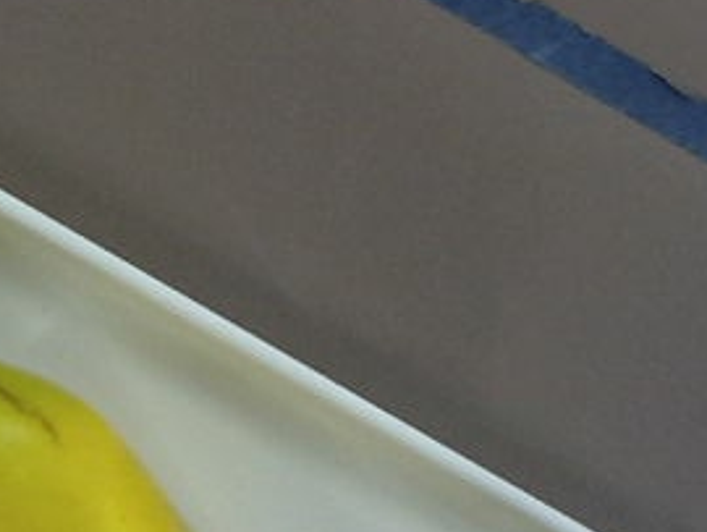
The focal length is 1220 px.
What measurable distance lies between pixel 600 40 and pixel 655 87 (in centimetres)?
1.3

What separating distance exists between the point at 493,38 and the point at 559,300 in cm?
4.7

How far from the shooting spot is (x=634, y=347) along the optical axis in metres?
0.21

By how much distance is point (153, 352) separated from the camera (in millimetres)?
202

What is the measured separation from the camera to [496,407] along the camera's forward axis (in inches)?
8.31

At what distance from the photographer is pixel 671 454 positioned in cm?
21.4

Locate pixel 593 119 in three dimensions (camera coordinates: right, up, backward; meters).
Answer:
(0.042, 0.026, -0.215)

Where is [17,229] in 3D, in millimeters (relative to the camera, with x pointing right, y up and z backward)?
(-55, 6, -198)

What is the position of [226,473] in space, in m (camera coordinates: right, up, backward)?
(-0.021, -0.034, -0.203)

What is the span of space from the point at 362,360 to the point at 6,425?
0.207 feet

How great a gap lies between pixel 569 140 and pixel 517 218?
0.66 inches

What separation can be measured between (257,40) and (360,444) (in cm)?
7.1

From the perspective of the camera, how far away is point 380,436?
0.20 metres

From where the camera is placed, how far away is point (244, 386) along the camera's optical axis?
0.665ft

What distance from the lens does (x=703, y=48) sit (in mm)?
217

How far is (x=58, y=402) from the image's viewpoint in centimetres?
17.9

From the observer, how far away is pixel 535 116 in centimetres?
21.4
